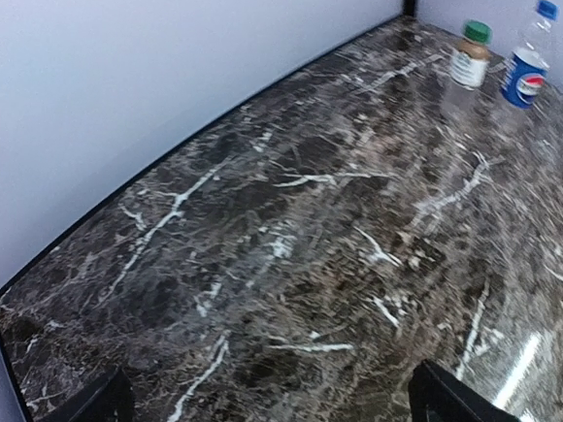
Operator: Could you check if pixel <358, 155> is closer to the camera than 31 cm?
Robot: No.
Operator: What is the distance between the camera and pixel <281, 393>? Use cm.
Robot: ~30.1 cm.
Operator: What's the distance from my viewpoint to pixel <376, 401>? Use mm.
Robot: ~287 mm.
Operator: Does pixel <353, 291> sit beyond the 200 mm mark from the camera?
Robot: Yes.
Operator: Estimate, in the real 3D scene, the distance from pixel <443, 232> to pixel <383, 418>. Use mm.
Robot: ~231 mm.
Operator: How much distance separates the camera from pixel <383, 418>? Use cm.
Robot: ~27.5 cm.
